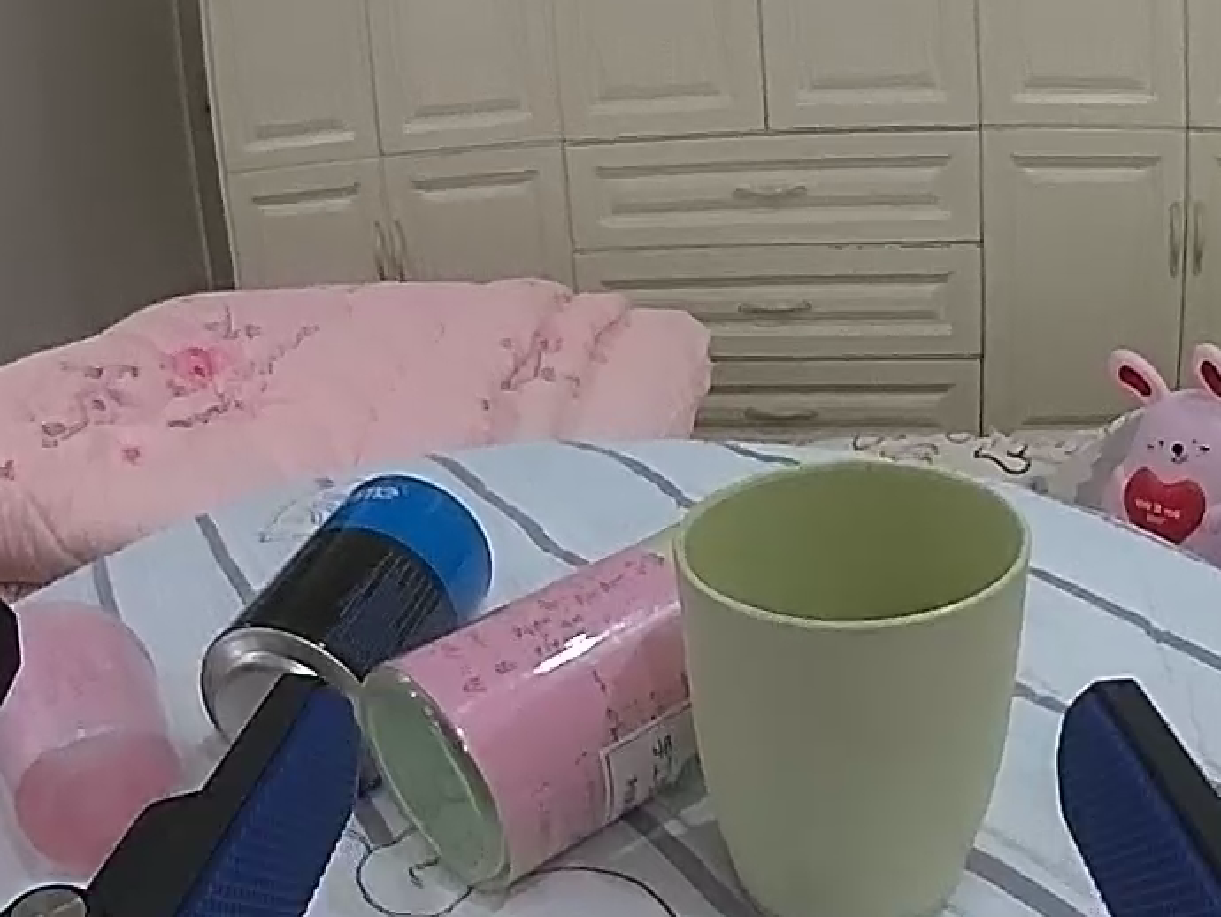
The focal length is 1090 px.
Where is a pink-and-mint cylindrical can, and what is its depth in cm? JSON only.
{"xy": [529, 726], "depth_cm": 25.4}
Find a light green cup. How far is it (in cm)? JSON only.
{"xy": [883, 551], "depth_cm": 26.6}
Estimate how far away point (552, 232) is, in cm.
210.4
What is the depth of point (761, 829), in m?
0.23
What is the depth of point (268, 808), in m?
0.09
